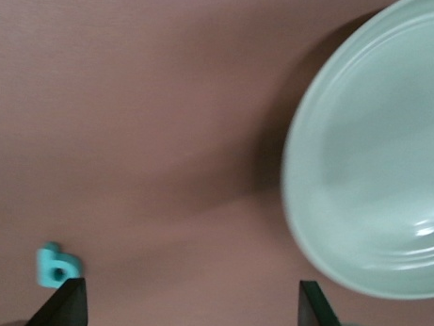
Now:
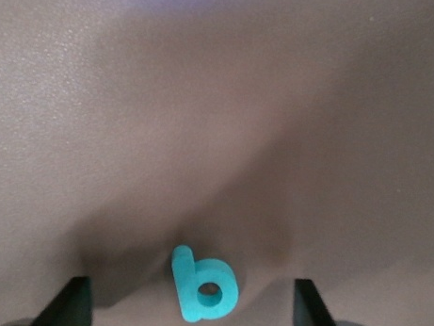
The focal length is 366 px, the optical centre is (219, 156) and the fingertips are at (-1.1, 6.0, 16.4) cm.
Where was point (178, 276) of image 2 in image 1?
[42, 260]
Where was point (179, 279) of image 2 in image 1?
[42, 262]
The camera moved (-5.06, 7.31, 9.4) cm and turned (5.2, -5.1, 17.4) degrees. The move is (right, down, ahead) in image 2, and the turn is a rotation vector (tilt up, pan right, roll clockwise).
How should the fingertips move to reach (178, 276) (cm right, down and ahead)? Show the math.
Match in image 1: (42, 260)
Lens distortion: small
With the camera's turn undone = (42, 260) rotated by (-5.2, 5.1, -17.4) degrees = (118, 336)
Disparity in x = 118 - 178 = -60 px
Pixels from centre = 118 - 219 = -101 px
Depth = (focal length * move right - pixels from centre * move ahead) / disparity = (366 * (-5.06) - (-101) * 9.4) / (-60) = (-1851.96 - (-949.4)) / (-60) = -902.56 / (-60) = 15.0 cm
Right of the camera = (x - centre x) * depth / focal length = (178 - 219) * 15.0 / 366 = -1.7 cm
Down from the camera = (y - centre y) * depth / focal length = (276 - 156) * 15.0 / 366 = 4.9 cm
Offset = (right, down, depth) - fingertips = (-1.7, 4.9, 15.0) - (-1.1, 6.0, 16.4) = (-0.6, -1.1, -1.4) cm
Would the fingertips close on that exact spot? maybe
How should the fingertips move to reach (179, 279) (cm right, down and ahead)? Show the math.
Match in image 1: (42, 262)
Lens distortion: small
With the camera's turn undone = (42, 262) rotated by (-5.2, 5.1, -17.4) degrees = (119, 338)
Disparity in x = 119 - 179 = -60 px
Pixels from centre = 119 - 219 = -100 px
Depth = (focal length * move right - pixels from centre * move ahead) / disparity = (366 * (-5.06) - (-100) * 9.4) / (-60) = (-1851.96 - (-940)) / (-60) = -911.96 / (-60) = 15.2 cm
Right of the camera = (x - centre x) * depth / focal length = (179 - 219) * 15.2 / 366 = -1.7 cm
Down from the camera = (y - centre y) * depth / focal length = (279 - 156) * 15.2 / 366 = 5.1 cm
Offset = (right, down, depth) - fingertips = (-1.7, 5.1, 15.2) - (-1.1, 6.0, 16.4) = (-0.6, -0.9, -1.2) cm
Would the fingertips close on that exact spot? yes
